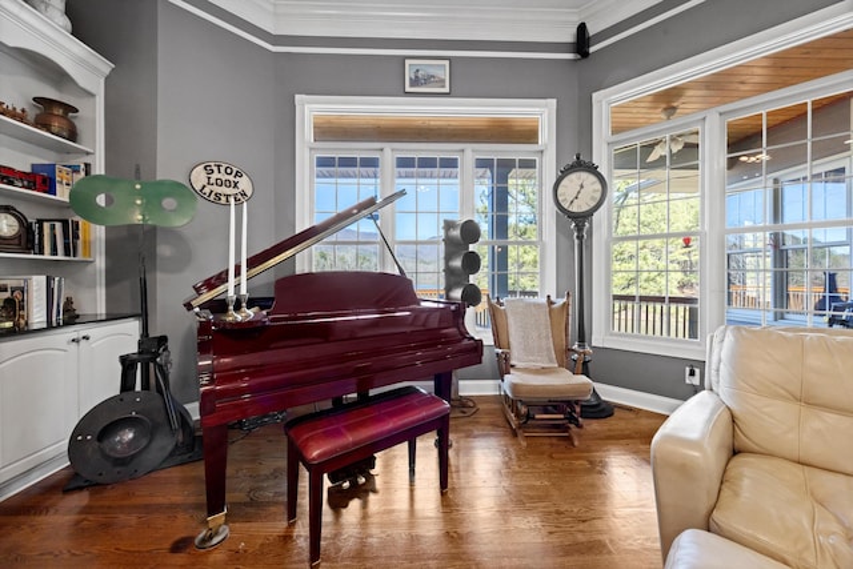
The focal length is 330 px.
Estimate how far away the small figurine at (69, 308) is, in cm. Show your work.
Opposite edges: (65, 297), (74, 320)
Real span ≈ 18.0 cm
Span in the image = √((74 − 65)² + (320 − 297)²) = 25 px
Distance from the camera = focal length × real span / span in the image = 330 × 18.0 / 25 = 237.6 cm
